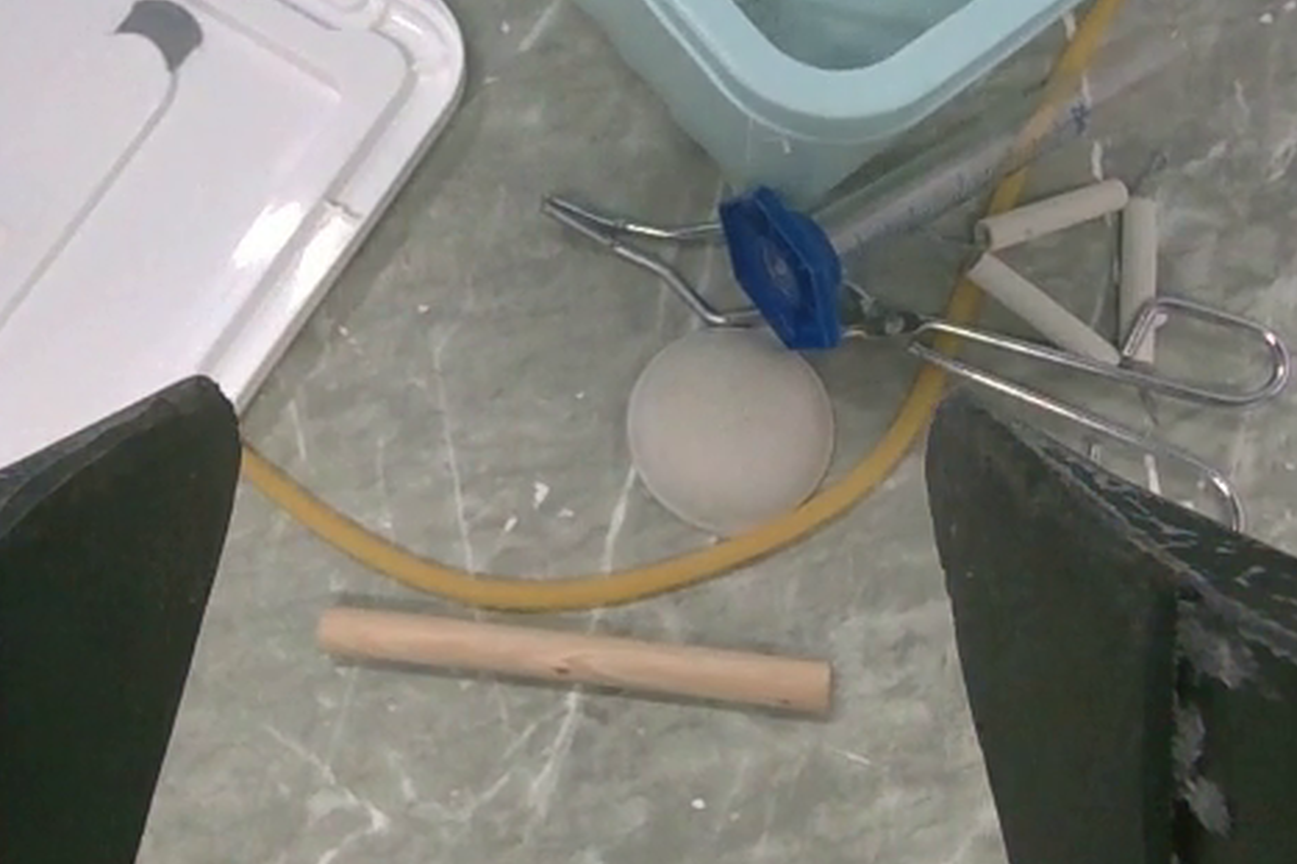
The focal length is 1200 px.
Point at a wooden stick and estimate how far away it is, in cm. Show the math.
Location: (373, 634)
Opposite edges: (321, 627), (830, 690)
Apparent size = √((830 - 321)² + (690 - 627)²) = 513 px
True size ≈ 15.0 cm
Distance = focal length × true size / apparent size = 1200 × 15.0 / 513 = 35.1 cm
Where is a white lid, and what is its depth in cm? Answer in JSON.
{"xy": [20, 187], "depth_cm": 40.5}
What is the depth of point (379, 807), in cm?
35.0
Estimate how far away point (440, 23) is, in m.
0.413
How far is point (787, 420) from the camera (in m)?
0.379
